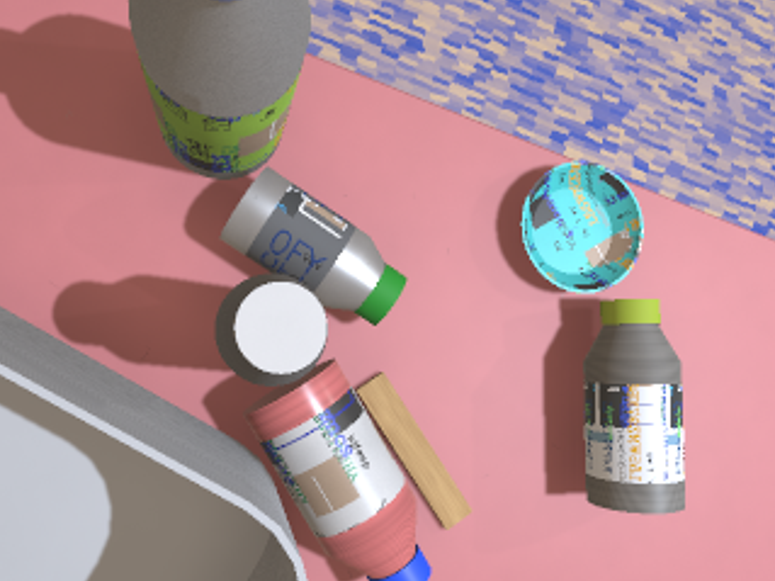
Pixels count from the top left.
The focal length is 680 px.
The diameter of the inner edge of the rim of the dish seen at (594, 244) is 70 mm.
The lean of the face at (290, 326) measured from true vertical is 90 degrees.
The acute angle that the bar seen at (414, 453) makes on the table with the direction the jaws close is 56 degrees.
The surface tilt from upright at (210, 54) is 30 degrees.
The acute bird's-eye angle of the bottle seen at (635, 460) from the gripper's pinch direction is 89 degrees.
